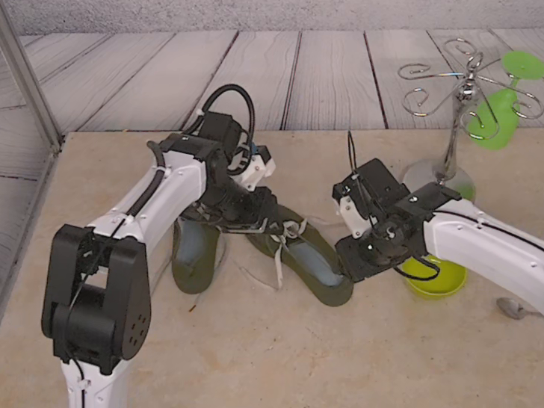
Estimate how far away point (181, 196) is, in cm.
67.6
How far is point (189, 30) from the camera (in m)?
1.087
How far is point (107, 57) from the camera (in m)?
1.127
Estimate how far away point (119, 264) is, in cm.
54.1
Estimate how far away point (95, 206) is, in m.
1.120
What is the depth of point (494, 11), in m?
1.050
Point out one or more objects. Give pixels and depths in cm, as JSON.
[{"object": "green plastic wine glass", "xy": [499, 127], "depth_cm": 102.0}]
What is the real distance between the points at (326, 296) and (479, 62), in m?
0.461
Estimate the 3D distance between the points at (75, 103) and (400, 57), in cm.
68.9
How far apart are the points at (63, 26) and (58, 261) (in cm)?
66.3
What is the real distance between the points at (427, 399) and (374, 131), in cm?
59.2
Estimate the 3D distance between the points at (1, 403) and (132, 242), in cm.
50.6
